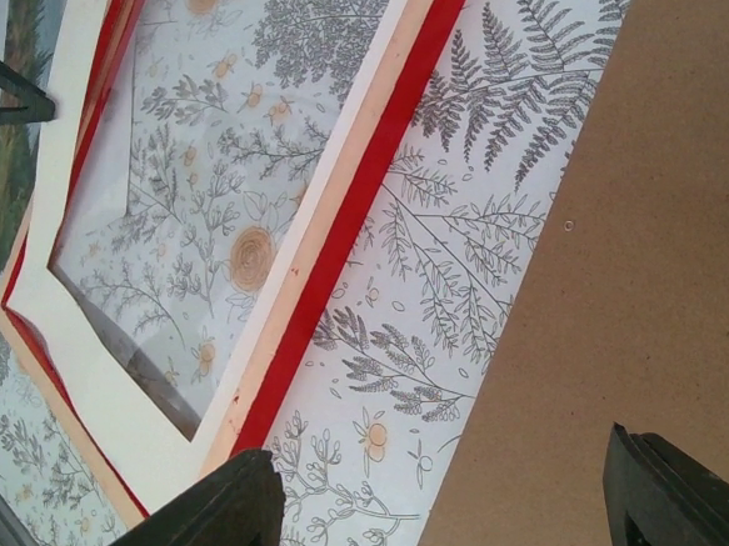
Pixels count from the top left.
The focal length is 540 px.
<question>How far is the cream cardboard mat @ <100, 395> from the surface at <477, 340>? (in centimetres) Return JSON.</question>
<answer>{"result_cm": 28.6}</answer>
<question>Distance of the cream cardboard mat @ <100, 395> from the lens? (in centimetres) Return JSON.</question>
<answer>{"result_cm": 39.1}</answer>
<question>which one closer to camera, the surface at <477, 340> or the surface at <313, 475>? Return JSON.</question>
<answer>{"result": "surface at <477, 340>"}</answer>
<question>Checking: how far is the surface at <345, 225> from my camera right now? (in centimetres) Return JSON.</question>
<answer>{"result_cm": 27.9}</answer>
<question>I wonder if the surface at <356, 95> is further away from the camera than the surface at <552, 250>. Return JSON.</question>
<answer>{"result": true}</answer>
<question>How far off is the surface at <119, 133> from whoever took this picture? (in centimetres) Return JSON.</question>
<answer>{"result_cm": 45.7}</answer>
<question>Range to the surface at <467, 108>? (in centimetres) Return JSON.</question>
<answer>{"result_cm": 25.1}</answer>
